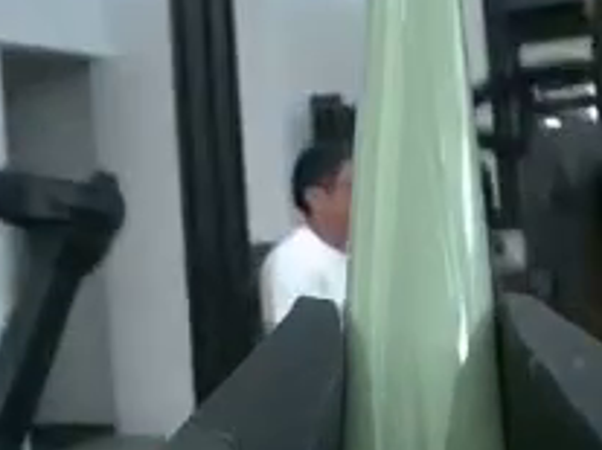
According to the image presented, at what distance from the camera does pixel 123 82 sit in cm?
482.4

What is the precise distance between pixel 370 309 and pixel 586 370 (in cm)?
2.7

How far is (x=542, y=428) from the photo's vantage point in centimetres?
8.7

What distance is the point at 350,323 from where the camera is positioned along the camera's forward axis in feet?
0.346

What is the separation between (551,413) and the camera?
0.275 feet

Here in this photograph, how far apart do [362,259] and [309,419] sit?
3.5cm

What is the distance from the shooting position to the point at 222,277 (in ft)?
2.003

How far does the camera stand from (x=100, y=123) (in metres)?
4.905

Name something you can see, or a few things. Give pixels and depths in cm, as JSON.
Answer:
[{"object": "green-handled knife", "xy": [411, 169], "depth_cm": 11.2}]

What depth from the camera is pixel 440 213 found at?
0.109 m

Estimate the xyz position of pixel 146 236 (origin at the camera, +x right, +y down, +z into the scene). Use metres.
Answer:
(-0.769, 0.053, 4.790)

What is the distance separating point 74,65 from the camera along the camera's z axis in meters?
4.921

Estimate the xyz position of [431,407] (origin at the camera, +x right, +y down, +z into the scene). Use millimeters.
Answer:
(14, 19, 97)
